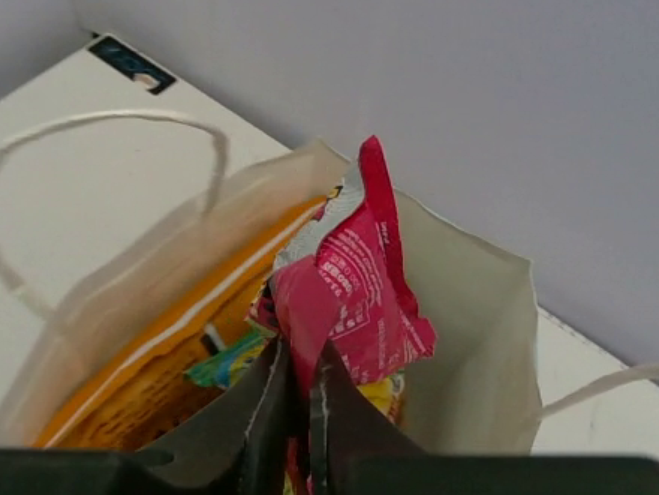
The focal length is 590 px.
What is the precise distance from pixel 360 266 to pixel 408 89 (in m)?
0.362

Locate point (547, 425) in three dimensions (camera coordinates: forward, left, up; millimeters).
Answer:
(476, -181, -147)

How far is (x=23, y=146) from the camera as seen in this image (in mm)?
587

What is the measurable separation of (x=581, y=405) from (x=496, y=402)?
284 mm

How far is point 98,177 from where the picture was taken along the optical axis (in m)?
0.573

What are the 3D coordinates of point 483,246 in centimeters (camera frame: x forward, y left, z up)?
(24.5, -6.4, 0.0)

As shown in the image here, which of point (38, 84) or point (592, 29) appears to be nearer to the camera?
point (592, 29)

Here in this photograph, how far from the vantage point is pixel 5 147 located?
57.2 centimetres

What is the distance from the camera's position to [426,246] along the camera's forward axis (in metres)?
0.265

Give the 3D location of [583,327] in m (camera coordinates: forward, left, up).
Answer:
(0.527, -0.230, -0.073)

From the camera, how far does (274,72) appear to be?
569mm

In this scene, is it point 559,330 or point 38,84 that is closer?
point 559,330

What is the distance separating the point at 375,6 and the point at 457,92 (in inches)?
3.48

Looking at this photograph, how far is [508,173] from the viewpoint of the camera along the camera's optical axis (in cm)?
47.0

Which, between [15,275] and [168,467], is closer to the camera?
[168,467]

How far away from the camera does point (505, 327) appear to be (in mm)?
255

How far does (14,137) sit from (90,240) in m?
0.145

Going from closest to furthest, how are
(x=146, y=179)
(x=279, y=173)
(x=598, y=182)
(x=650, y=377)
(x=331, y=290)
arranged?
(x=331, y=290) → (x=279, y=173) → (x=598, y=182) → (x=650, y=377) → (x=146, y=179)

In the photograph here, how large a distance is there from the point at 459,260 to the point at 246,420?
181 millimetres

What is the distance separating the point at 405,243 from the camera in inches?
10.75

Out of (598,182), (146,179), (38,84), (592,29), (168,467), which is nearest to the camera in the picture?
(168,467)

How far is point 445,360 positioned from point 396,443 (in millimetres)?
235

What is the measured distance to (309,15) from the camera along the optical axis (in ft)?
1.624
